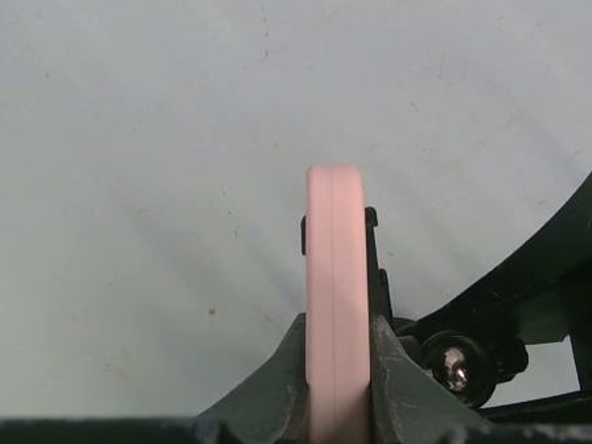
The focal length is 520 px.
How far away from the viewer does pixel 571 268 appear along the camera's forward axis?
0.441 ft

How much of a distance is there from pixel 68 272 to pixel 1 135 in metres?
0.114

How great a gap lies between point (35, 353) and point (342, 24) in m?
0.340

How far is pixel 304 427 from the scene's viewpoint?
85mm

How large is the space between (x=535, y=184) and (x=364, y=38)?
18.8 centimetres

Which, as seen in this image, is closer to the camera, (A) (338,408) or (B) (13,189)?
(A) (338,408)

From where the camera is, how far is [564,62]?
0.454 meters

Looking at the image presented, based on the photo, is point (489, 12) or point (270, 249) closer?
point (270, 249)

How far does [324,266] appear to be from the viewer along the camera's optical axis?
10.3cm

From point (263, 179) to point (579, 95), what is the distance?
29.2cm

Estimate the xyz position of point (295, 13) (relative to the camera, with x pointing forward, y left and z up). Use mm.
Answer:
(446, 0, 174)

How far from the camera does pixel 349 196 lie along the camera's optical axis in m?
0.108

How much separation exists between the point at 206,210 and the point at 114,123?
0.096m

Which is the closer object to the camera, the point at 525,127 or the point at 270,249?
the point at 270,249

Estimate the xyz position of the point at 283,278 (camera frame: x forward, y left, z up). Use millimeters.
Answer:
(356, 8, -39)

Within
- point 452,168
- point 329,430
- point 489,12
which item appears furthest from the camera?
point 489,12

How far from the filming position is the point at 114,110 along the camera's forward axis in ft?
1.302

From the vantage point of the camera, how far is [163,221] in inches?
14.42

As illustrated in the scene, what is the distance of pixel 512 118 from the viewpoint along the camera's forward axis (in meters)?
0.424

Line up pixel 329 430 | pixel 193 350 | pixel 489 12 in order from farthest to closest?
pixel 489 12 > pixel 193 350 > pixel 329 430

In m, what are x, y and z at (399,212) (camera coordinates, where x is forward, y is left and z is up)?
(0.382, -0.078, 0.007)

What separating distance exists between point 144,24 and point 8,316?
0.792 feet

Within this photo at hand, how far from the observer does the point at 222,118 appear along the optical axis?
1.317 feet
